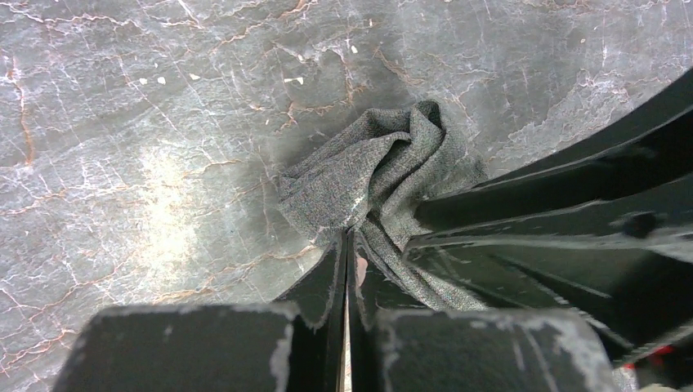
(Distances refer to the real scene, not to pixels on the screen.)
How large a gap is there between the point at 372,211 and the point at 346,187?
2.0cm

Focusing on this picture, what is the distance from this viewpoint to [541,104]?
0.697 feet

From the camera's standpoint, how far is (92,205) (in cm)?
15.2

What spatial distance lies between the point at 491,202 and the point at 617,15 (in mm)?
178

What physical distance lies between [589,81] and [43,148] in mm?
292

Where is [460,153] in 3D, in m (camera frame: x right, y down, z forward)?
(0.050, -0.020, 0.163)

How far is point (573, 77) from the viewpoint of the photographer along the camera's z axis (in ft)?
0.710

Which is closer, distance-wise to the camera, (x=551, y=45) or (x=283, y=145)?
(x=283, y=145)

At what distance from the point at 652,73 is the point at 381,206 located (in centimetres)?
22.2

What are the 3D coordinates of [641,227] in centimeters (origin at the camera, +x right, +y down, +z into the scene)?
(7.5, 0.8, 9.0)

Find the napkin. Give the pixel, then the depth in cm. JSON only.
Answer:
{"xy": [376, 167], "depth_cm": 15.4}

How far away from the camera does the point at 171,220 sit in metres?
0.162

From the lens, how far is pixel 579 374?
0.030 metres

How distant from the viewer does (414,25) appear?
182mm

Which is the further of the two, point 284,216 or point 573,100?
point 573,100

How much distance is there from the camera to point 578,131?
0.224 metres

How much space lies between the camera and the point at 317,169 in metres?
0.164
